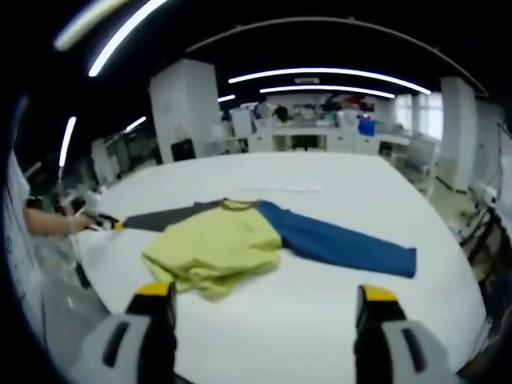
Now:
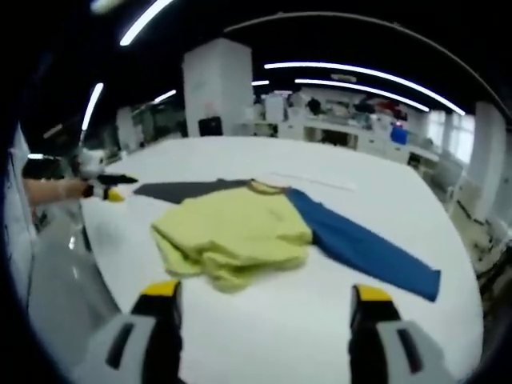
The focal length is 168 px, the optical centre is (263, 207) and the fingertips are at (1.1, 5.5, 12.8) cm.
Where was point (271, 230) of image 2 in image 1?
[245, 241]
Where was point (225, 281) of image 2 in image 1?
[210, 290]
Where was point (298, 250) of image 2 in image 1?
[269, 255]
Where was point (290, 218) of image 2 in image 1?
[261, 228]
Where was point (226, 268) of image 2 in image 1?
[209, 279]
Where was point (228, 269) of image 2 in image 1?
[211, 280]
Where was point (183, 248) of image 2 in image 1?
[172, 269]
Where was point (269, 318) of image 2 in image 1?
[251, 316]
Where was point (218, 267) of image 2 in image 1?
[203, 279]
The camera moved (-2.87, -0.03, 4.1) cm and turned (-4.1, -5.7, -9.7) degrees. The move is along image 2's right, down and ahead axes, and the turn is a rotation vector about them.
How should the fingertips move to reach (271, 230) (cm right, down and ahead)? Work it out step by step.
In image 1: (245, 241)
Lens distortion: small
With the camera's turn undone = (245, 241) rotated by (4.1, 5.7, 9.7) degrees = (257, 226)
Disparity in x = 257 - 271 = -14 px
Pixels from centre = 257 - 263 = -6 px
Depth = (focal length · move right - pixels from centre · move ahead) / disparity = (168 · (-2.87) - (-6) · 4.1) / (-14) = (-482.16 - (-24.6)) / (-14) = -457.56 / (-14) = 32.7 cm
Right of the camera = (x - centre x) · depth / focal length = (271 - 263) · 32.7 / 168 = 1.6 cm
Down from the camera = (y - centre y) · depth / focal length = (230 - 207) · 32.7 / 168 = 4.5 cm
Offset = (right, down, depth) - fingertips = (1.6, 4.5, 32.7) - (1.1, 5.5, 12.8) = (0.5, -1.0, 19.9) cm
Between the fingers? no
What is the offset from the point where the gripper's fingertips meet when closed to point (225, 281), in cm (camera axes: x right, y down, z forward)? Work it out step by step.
In image 1: (210, 290)
Lens distortion: too large to triangulate
Depth ≈ 22.2 cm
Right of the camera ≈ -5.5 cm
Down from the camera ≈ 10.7 cm
Offset = (right, down, depth) - fingertips = (-5.5, 10.7, 22.2) - (1.1, 5.5, 12.8) = (-6.6, 5.2, 9.4) cm
Between the fingers? no
